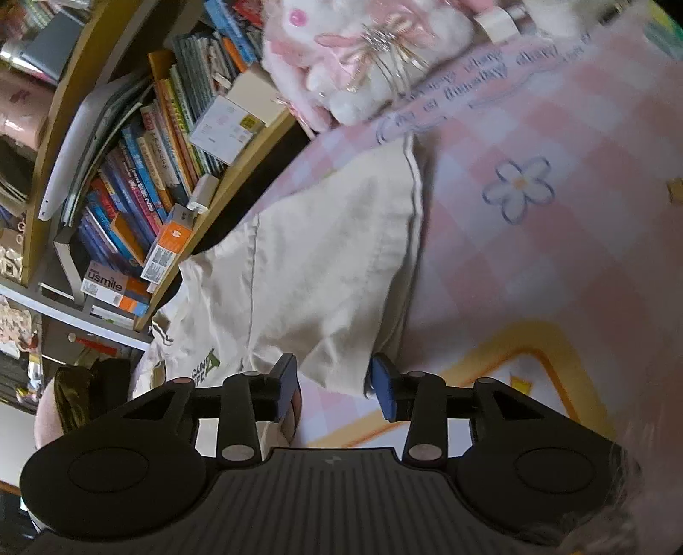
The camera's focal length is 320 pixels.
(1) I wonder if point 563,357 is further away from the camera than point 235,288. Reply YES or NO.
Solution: NO.
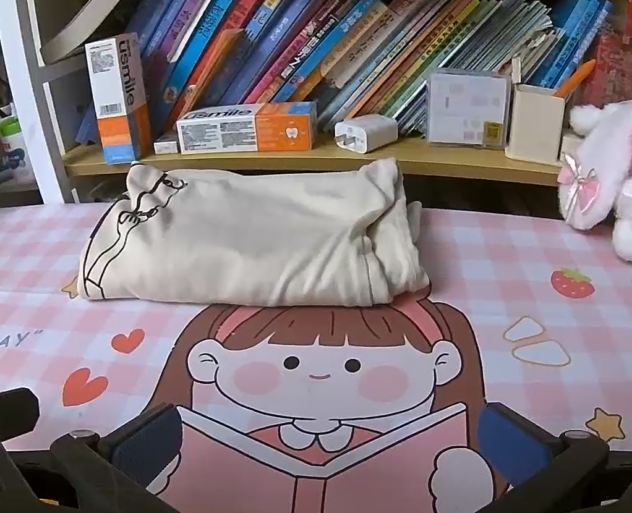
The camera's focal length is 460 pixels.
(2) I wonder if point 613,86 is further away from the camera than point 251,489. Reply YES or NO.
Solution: YES.
